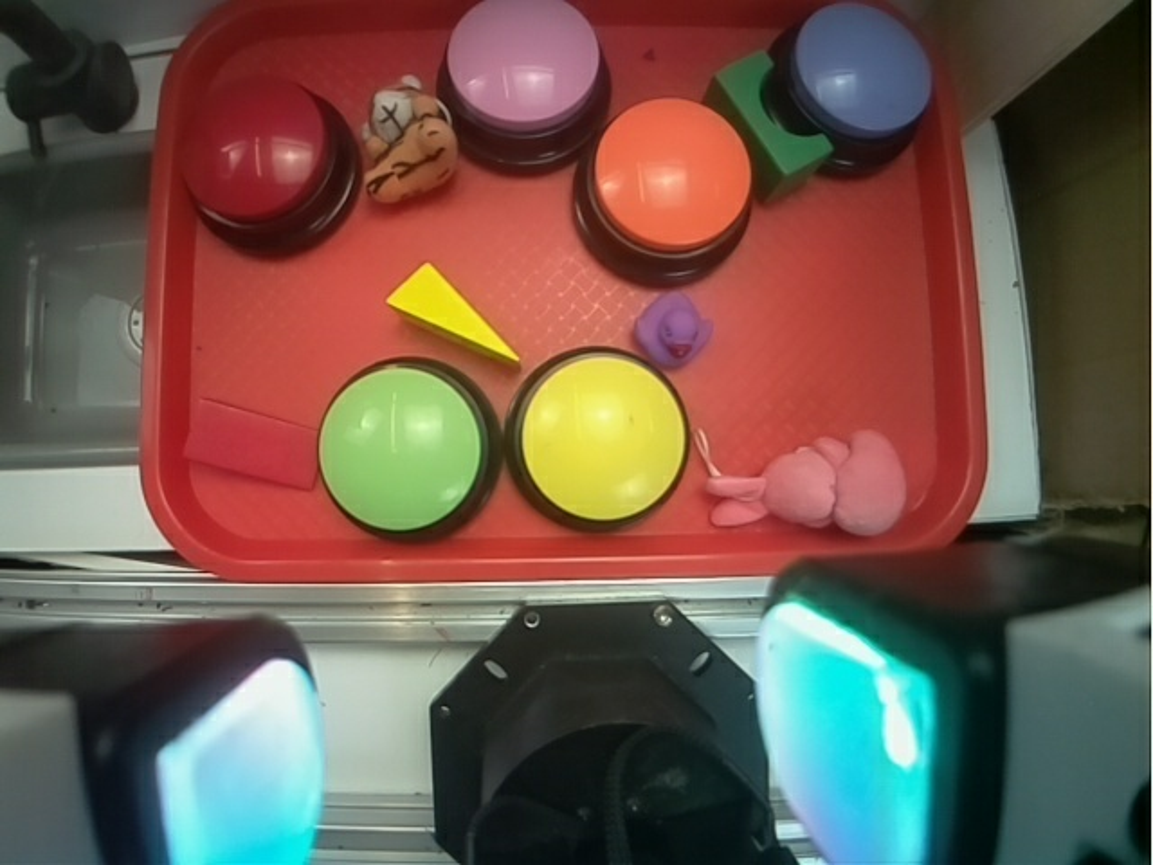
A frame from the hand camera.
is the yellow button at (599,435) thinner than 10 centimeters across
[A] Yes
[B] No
[A] Yes

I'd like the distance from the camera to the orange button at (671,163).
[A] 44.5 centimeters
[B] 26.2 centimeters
[B] 26.2 centimeters

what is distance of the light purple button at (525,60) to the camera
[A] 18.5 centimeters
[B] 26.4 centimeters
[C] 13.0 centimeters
[B] 26.4 centimeters

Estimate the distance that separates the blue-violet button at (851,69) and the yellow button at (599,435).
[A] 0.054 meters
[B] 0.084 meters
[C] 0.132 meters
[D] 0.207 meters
[D] 0.207 meters

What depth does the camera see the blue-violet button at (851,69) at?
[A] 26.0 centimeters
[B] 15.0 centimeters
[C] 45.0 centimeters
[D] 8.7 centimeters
[A] 26.0 centimeters

